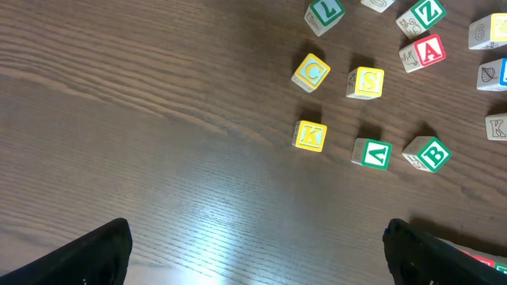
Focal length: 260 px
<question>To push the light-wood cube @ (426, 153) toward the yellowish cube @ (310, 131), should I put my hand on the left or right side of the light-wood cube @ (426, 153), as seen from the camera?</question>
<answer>right</answer>
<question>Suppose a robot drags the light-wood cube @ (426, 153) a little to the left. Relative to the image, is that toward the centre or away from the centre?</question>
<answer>toward the centre</answer>
